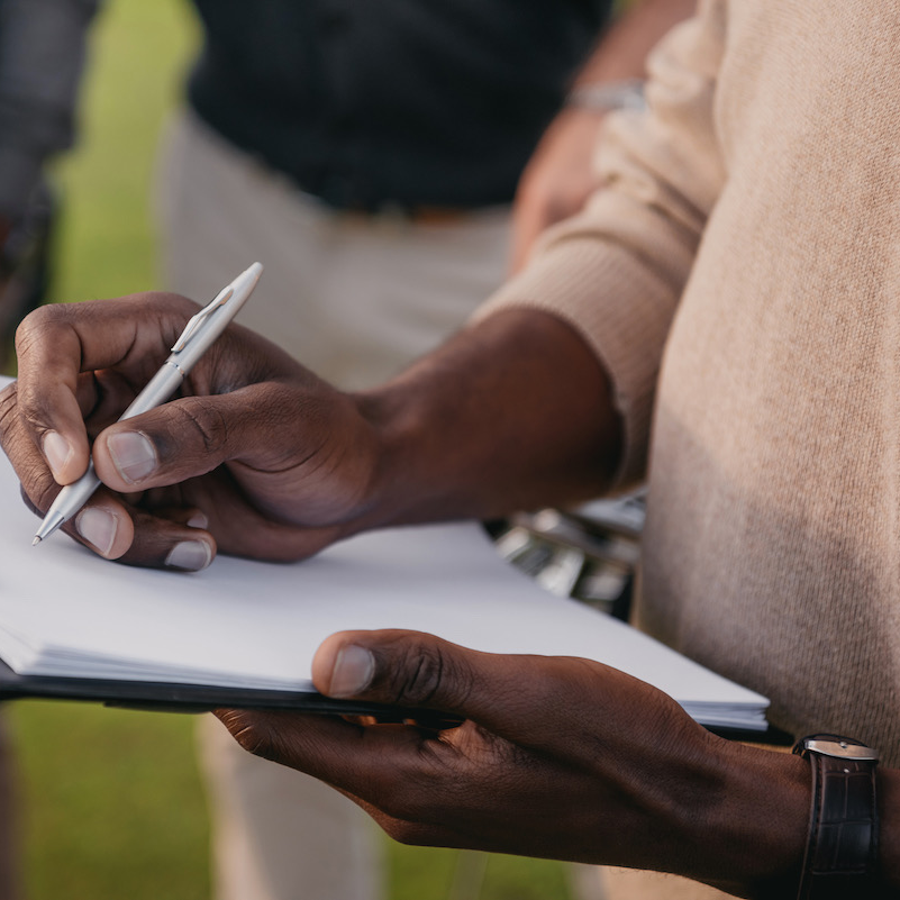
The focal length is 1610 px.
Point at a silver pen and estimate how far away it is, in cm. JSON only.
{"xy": [161, 387], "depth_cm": 50.3}
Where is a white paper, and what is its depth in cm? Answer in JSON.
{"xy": [171, 605], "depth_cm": 46.8}
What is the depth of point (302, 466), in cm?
53.4
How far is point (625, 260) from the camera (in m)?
0.624
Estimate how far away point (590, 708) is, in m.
0.452
